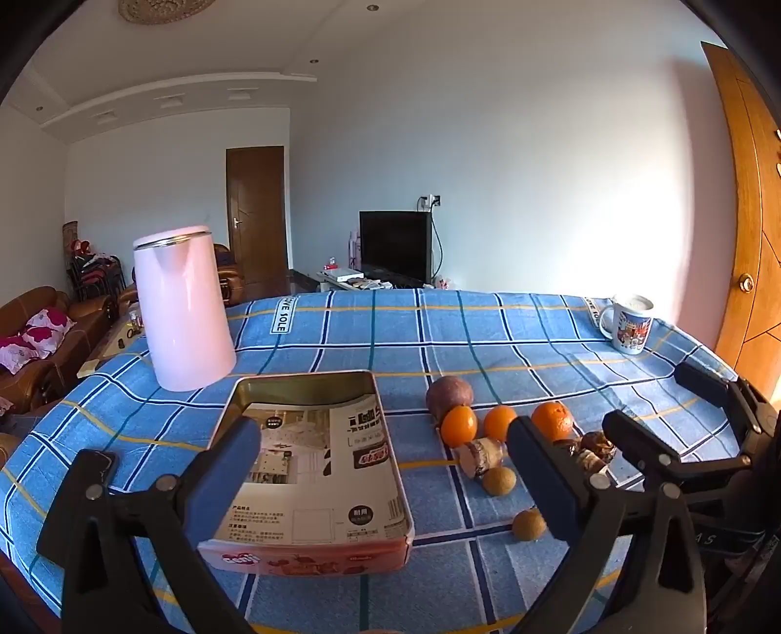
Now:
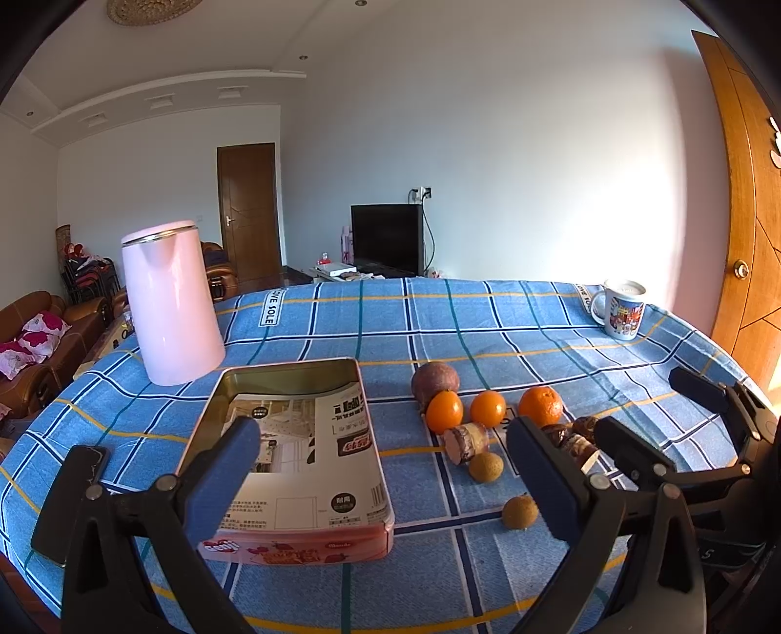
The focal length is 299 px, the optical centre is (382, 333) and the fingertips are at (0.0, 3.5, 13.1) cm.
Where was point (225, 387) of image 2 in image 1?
[238, 396]
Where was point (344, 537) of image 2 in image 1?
[366, 550]
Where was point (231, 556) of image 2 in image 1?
[249, 567]
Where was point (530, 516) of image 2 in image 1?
[539, 528]
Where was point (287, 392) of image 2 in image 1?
[301, 403]
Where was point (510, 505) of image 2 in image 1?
[520, 518]
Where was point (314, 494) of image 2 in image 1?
[331, 506]
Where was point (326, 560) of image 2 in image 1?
[345, 572]
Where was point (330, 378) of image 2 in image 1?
[345, 389]
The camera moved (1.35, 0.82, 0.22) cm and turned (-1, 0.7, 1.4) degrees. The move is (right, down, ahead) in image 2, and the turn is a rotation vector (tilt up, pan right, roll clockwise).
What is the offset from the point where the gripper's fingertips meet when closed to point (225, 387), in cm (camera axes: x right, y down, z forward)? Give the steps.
Match in image 1: (238, 396)
Lens distortion: too large to triangulate
Estimated depth: about 28.8 cm
Right of the camera: about -17.0 cm
Down from the camera: about 5.8 cm
Offset = (right, down, depth) - fingertips = (-17.0, 5.8, 28.8) - (0.0, 3.5, 13.1) = (-17.0, 2.3, 15.7) cm
If I closed now, would that point be between the fingertips? no
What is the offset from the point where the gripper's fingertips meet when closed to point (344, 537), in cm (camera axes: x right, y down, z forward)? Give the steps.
Match in image 1: (366, 550)
Lens distortion: too large to triangulate
Estimated depth: about 13.8 cm
Right of the camera: about -2.1 cm
Down from the camera: about 11.4 cm
Offset = (right, down, depth) - fingertips = (-2.1, 11.4, 13.8) - (0.0, 3.5, 13.1) = (-2.1, 7.9, 0.7) cm
If I closed now, would that point be between the fingertips? no
